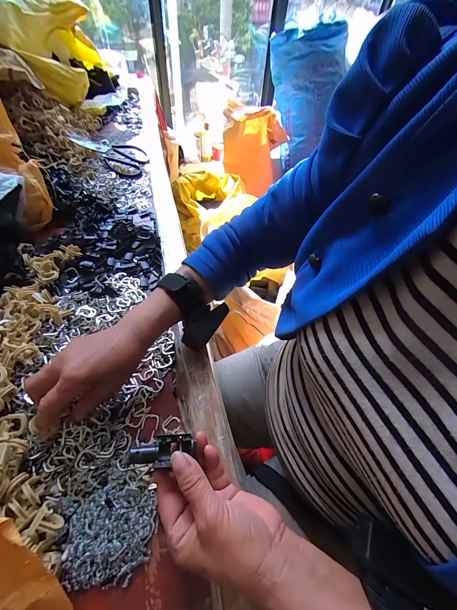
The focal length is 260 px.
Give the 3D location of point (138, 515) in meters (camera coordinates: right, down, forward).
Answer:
(-0.084, 0.196, 0.245)

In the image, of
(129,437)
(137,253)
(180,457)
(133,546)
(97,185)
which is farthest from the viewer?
(97,185)

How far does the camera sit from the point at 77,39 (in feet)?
2.728

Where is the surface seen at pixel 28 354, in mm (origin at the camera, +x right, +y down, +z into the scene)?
(-241, 60, 318)

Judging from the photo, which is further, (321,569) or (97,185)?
(97,185)

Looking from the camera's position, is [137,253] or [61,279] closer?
[61,279]

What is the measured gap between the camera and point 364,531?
19.5 cm

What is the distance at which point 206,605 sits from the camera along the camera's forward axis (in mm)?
219

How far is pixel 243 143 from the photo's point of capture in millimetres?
1424

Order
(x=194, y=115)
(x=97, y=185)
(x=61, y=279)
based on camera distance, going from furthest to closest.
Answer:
(x=194, y=115), (x=97, y=185), (x=61, y=279)

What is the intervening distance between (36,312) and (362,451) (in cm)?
41.6

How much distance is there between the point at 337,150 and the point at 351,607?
0.306 m

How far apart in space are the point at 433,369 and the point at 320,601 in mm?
161

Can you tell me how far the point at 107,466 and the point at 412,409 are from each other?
0.278 meters

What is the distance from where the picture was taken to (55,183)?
56.1cm

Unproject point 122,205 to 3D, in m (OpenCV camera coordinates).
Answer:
(-0.235, -0.221, 0.583)

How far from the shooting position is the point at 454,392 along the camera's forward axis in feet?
0.464

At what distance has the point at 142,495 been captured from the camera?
10.09 inches

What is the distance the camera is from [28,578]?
0.196 meters

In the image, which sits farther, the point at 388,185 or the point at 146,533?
the point at 146,533

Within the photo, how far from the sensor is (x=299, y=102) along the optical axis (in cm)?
156.6

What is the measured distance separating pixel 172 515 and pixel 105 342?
0.536ft

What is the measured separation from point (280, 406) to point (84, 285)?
0.352 metres
